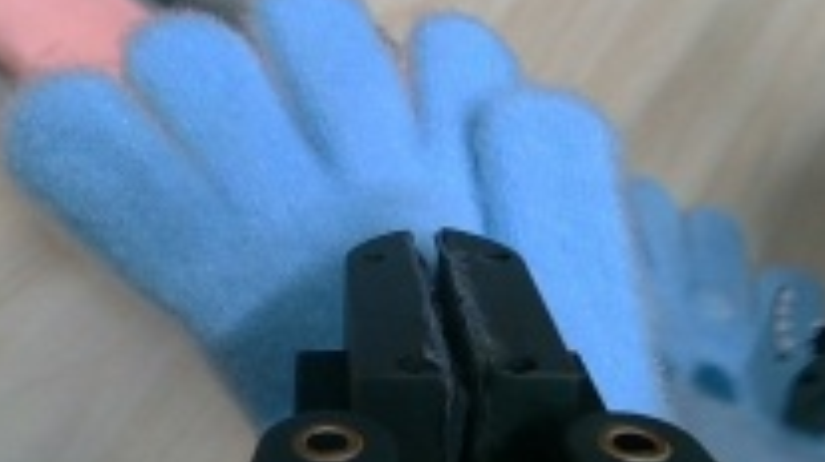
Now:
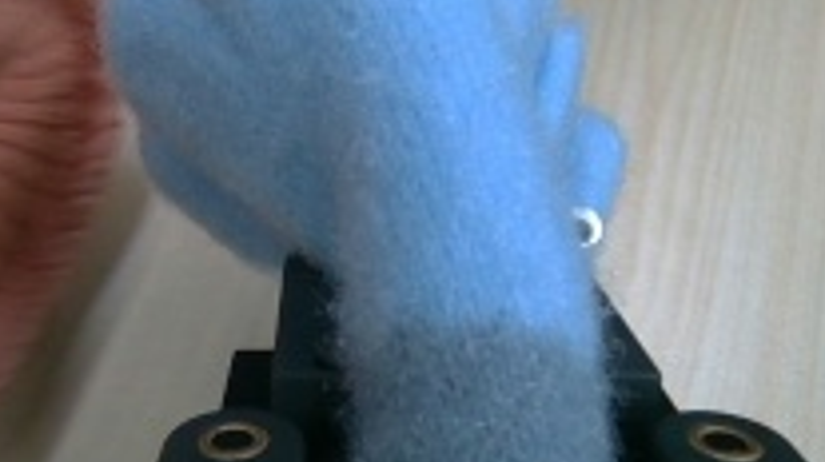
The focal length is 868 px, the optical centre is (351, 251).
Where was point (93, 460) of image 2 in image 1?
hidden
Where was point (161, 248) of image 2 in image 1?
hidden
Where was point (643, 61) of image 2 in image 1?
out of view
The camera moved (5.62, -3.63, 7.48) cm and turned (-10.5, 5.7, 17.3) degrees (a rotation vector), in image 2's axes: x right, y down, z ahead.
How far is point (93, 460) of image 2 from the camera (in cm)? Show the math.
Same point in image 1: hidden, so can't triangulate
Depth by eye: about 15.4 cm
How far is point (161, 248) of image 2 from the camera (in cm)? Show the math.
Same point in image 1: hidden, so can't triangulate
Depth by eye: about 17.2 cm
